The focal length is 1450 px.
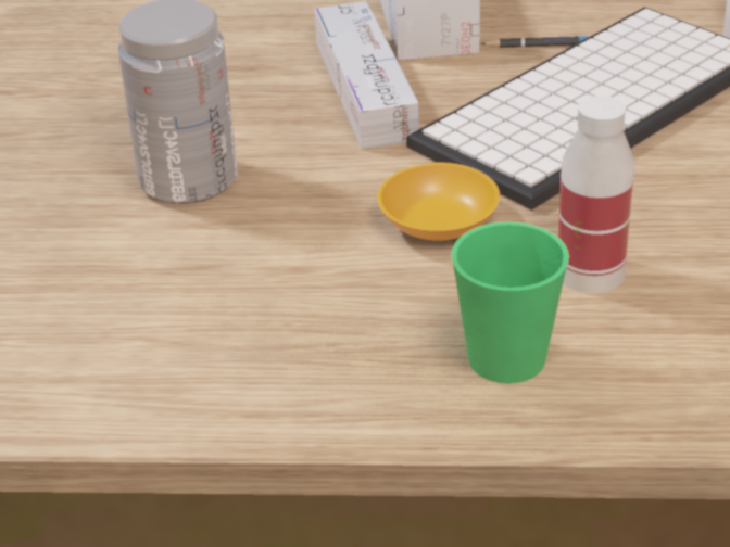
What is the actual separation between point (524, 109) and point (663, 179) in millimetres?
130

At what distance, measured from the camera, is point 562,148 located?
1109mm

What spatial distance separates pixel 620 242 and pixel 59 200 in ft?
1.40

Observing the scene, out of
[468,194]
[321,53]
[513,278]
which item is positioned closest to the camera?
[513,278]

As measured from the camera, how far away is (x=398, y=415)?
0.90 meters

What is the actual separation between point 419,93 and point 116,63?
0.28 m

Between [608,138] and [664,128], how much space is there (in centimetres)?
24.6

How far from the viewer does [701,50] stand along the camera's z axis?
122.4 centimetres

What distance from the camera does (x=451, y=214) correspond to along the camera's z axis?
1066mm

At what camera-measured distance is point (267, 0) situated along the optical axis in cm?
137.0

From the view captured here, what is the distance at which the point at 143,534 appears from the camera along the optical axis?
1.83 m

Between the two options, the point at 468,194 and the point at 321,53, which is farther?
the point at 321,53

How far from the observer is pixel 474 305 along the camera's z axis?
34.76 inches

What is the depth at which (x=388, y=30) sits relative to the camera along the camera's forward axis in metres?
1.31

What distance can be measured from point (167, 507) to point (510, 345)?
106.4 cm

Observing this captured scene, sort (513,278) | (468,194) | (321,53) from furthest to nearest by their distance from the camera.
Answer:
(321,53), (468,194), (513,278)

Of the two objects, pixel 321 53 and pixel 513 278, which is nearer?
pixel 513 278

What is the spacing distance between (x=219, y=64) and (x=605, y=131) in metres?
0.29

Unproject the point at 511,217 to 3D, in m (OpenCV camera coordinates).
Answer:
(0.107, -0.041, 1.067)

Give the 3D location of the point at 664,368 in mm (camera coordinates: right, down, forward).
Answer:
(190, 60, 926)

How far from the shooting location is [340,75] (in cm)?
119.2

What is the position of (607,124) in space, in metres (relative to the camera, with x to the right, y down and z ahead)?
(0.154, -0.094, 0.921)
